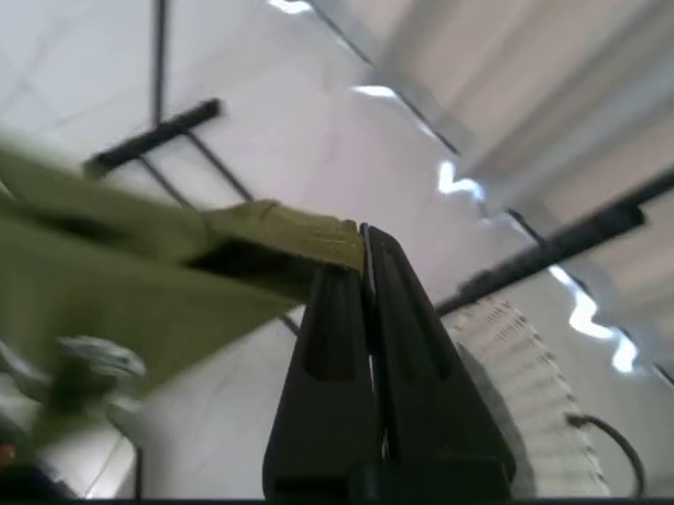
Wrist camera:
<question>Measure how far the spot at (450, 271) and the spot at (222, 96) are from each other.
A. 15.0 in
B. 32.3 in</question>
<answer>B. 32.3 in</answer>
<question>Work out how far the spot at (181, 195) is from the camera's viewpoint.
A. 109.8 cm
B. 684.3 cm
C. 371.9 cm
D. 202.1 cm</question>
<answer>A. 109.8 cm</answer>
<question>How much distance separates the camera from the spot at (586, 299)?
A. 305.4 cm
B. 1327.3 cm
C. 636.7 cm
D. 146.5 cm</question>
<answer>D. 146.5 cm</answer>
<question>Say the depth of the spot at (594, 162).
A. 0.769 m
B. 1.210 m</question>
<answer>B. 1.210 m</answer>
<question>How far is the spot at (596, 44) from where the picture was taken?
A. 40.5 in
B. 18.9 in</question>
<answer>A. 40.5 in</answer>
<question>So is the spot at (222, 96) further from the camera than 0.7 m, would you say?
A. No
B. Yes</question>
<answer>B. Yes</answer>
